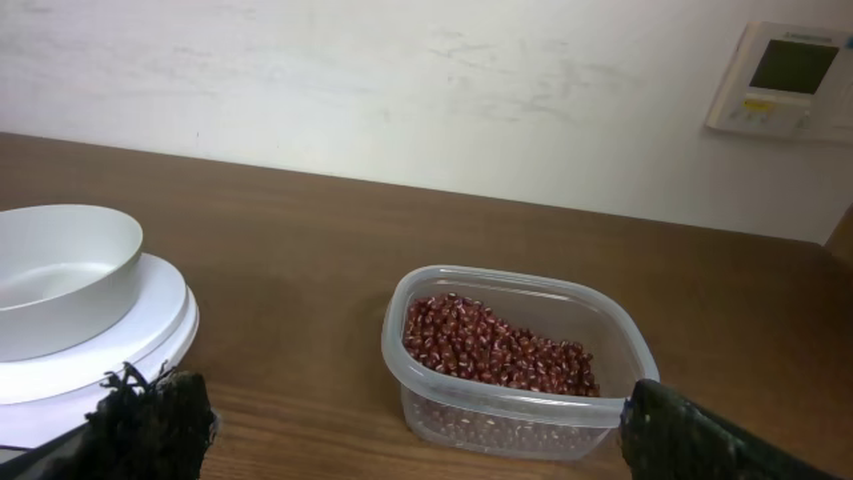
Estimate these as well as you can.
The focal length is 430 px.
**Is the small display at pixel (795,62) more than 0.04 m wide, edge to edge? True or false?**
true

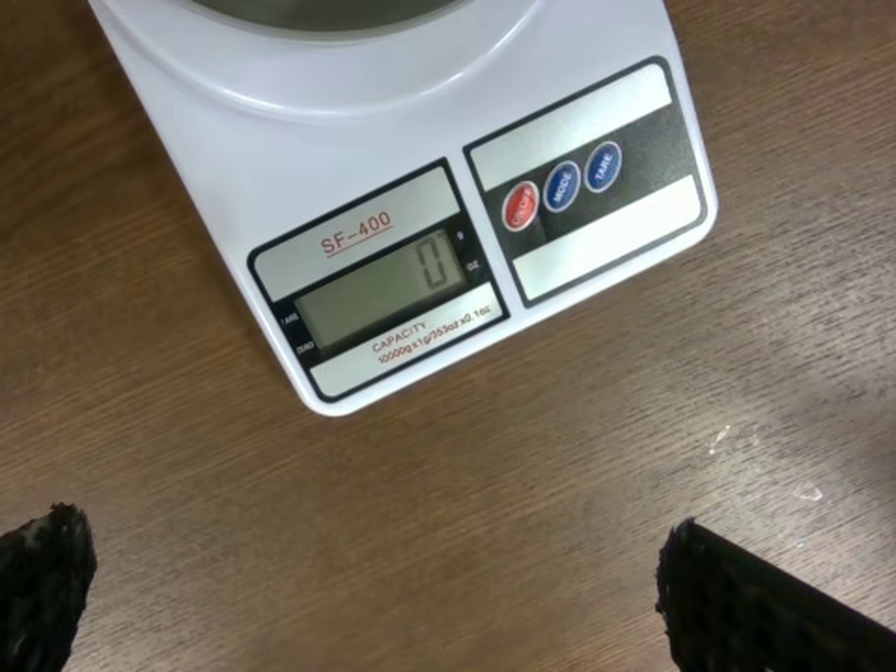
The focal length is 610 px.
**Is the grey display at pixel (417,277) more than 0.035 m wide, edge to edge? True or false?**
false

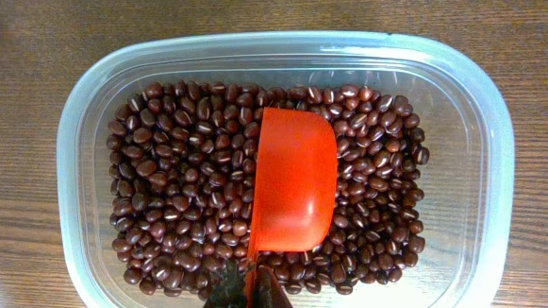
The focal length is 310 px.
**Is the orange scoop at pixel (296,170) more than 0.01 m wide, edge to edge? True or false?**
true

